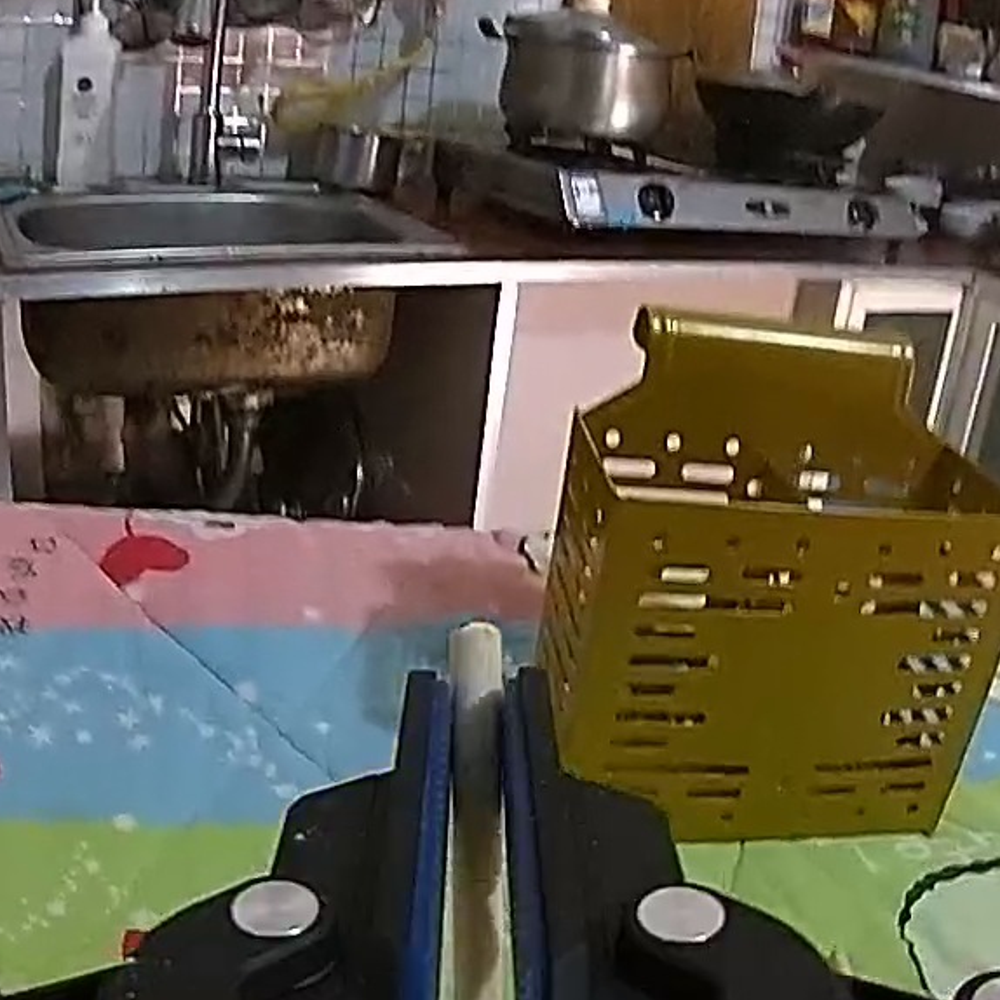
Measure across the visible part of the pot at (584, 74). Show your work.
Physical size ≈ 25.7 cm
Edge pixels: (498, 97), (676, 55)
Size in pixels = √((676 - 498)² + (97 - 55)²) = 183 px
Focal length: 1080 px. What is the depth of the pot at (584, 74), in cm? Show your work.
Depth = focal length · physical size / size in pixels = 1080 · 25.7 / 183 = 151.7 cm
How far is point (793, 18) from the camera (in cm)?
200.0
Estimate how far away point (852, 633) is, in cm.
32.8
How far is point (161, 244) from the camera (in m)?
1.209
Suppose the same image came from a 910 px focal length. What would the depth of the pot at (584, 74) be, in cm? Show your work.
Depth = focal length · physical size / size in pixels = 910 · 25.7 / 183 = 127.8 cm
